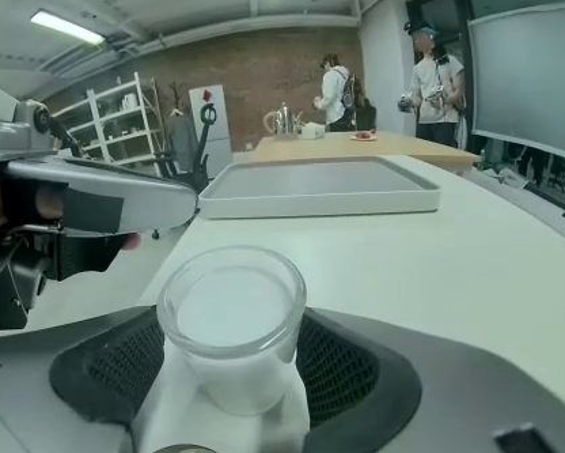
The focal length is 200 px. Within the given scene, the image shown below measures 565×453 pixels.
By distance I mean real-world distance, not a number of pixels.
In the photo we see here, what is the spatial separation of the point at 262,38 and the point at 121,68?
2635mm

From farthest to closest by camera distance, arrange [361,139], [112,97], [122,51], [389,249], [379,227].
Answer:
[112,97]
[122,51]
[361,139]
[379,227]
[389,249]

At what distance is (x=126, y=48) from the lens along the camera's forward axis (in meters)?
1.945

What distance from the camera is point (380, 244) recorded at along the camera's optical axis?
240mm

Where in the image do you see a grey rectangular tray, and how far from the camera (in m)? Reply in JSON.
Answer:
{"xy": [321, 187], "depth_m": 0.360}

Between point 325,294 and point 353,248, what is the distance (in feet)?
0.257

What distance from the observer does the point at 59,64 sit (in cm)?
146.4

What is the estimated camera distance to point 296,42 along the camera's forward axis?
2.763 meters

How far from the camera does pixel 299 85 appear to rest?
3.122m

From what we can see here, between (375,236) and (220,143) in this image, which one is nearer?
(375,236)

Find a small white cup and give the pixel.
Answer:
(231, 316)

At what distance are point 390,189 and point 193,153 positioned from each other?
3.249 metres

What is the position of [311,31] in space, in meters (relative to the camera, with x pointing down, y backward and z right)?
(-3.202, -2.694, 0.691)

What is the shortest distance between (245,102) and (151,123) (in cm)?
176.1

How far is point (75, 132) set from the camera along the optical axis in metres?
2.389

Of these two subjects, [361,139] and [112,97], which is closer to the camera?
[361,139]

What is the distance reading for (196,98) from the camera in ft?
8.253

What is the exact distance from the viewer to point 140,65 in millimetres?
2423

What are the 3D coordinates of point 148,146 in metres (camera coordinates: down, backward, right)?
(-1.520, -3.135, -2.462)
